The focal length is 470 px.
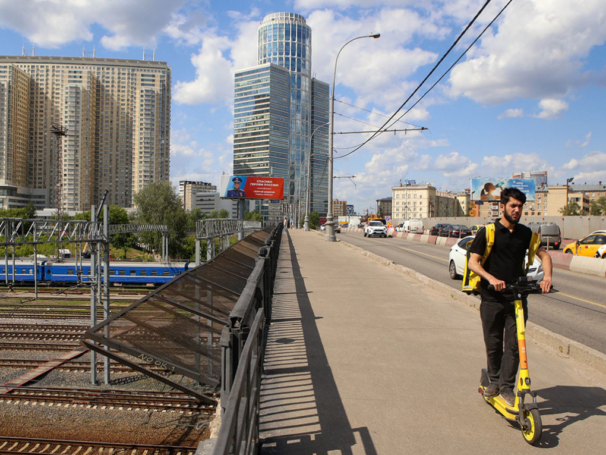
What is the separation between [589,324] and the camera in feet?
28.5

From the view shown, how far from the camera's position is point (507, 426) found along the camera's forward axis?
3.90 metres

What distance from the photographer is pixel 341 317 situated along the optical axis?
798 cm

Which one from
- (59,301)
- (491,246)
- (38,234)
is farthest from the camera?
(59,301)

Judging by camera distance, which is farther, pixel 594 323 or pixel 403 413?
pixel 594 323

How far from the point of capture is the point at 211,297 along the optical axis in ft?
17.4

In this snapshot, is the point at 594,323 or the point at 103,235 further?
the point at 103,235

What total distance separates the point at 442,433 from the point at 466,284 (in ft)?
4.09

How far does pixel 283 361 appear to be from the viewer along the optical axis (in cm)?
558

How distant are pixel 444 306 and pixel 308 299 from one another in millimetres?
2718

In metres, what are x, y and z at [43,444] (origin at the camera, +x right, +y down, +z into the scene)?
(-4.34, 3.62, 7.66)

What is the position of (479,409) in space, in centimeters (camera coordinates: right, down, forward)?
(156, 162, 421)

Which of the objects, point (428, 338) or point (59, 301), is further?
point (59, 301)

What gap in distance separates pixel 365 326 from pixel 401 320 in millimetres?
810

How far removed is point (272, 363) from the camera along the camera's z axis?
553cm

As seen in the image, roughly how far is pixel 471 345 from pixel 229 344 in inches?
175

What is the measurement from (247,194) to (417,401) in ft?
186

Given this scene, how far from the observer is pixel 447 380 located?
4904 millimetres

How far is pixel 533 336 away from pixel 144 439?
245 inches

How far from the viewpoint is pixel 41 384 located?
10752mm

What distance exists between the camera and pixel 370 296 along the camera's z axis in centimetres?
1019

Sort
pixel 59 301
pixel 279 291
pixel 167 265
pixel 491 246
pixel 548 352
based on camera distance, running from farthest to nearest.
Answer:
pixel 167 265
pixel 59 301
pixel 279 291
pixel 548 352
pixel 491 246

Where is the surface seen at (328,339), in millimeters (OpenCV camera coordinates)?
(358, 1564, 6546)
